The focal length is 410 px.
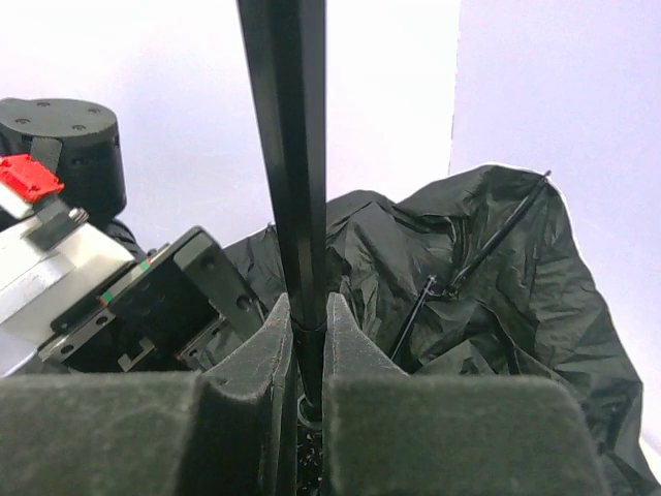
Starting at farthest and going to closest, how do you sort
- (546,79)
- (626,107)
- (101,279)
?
(546,79)
(626,107)
(101,279)

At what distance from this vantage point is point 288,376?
0.271 feet

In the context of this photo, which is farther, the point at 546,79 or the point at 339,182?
the point at 339,182

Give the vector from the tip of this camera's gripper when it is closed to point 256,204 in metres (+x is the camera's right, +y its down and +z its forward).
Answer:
(-0.123, -0.097, 0.538)

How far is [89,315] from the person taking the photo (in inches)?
7.42

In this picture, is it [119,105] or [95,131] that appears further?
[119,105]

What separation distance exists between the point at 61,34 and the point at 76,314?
0.447 metres

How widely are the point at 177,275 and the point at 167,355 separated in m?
0.051

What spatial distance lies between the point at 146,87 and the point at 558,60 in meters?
0.533

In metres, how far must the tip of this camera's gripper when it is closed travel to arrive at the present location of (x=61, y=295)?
0.116

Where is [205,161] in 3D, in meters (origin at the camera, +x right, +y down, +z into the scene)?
(-0.195, -0.135, 0.617)

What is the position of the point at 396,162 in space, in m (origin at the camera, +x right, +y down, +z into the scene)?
(0.116, -0.161, 0.747)

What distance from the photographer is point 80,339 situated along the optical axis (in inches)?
7.59

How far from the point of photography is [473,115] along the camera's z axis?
2.251ft

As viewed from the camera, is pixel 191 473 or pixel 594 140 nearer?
pixel 191 473

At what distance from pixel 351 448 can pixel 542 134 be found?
0.631 metres

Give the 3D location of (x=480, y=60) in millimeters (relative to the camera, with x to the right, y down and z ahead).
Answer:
(232, -299, 634)

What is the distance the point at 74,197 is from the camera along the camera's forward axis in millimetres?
218

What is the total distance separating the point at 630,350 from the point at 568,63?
0.375 m

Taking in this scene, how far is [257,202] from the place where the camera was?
687 mm

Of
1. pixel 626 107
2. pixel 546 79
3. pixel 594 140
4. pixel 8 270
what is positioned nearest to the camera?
pixel 8 270

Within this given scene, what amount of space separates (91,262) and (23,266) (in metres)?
0.028

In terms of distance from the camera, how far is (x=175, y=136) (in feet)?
1.905

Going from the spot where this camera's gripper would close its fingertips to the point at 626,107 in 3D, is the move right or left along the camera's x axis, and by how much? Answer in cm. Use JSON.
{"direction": "right", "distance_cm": 33.1}

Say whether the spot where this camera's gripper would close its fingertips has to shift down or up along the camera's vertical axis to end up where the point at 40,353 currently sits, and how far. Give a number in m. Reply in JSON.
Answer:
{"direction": "down", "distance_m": 0.029}

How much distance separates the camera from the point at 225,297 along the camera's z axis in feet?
0.679

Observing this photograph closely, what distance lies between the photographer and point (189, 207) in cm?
64.7
